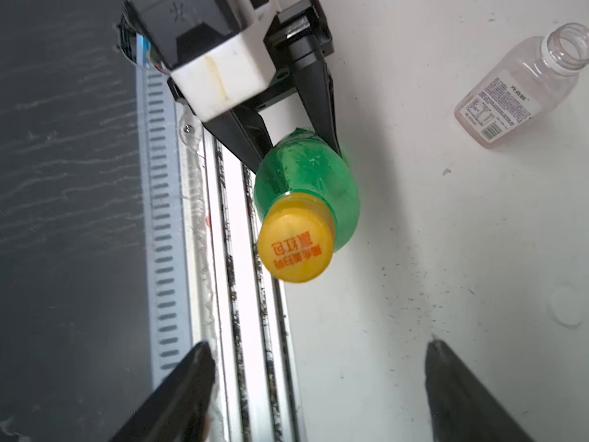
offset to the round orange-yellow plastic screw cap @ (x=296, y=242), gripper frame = Left 1 centimetre, up 1 centimetre, forward 3 centimetres.
